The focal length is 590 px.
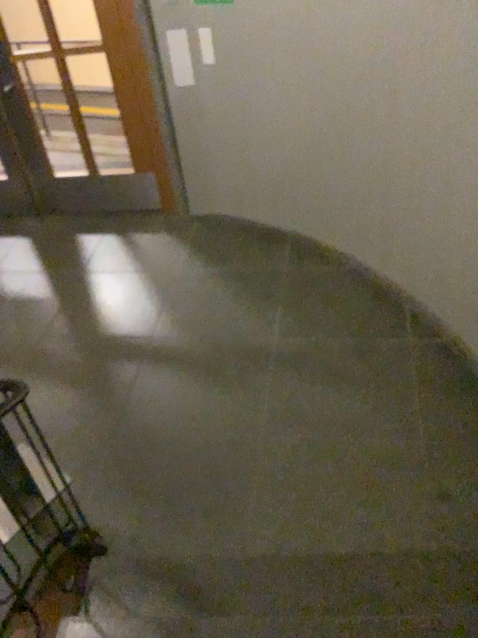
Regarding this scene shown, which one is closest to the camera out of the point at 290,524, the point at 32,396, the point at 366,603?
the point at 366,603

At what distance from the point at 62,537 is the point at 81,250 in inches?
97.0

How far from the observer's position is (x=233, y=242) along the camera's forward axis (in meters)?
4.07

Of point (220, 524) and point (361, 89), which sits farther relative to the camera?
point (361, 89)

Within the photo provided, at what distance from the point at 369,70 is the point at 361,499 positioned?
2010 millimetres

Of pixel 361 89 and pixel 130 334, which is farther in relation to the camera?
pixel 130 334

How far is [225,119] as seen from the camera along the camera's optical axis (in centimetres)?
380

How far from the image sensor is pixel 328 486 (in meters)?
2.50

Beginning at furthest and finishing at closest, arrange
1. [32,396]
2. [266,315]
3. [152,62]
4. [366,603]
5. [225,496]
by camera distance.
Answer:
[152,62] → [266,315] → [32,396] → [225,496] → [366,603]

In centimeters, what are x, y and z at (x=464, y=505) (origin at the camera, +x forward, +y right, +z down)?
(235, 90, 74)

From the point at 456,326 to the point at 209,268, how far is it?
5.27ft

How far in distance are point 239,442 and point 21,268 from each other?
229 centimetres

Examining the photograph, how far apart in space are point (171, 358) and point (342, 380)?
939mm

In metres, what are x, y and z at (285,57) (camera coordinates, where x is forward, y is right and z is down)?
(3.26, 0.26, -1.45)

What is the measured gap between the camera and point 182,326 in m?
3.43

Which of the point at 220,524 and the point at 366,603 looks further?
the point at 220,524

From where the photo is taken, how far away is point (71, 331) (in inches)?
139

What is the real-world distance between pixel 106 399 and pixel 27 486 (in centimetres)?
79

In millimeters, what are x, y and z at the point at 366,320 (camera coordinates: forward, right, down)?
(3285, 714, 9)

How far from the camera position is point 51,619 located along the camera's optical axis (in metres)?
2.01

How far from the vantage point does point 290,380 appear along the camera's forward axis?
3001 mm

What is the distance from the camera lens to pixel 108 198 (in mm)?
4574

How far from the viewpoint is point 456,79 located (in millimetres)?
2420
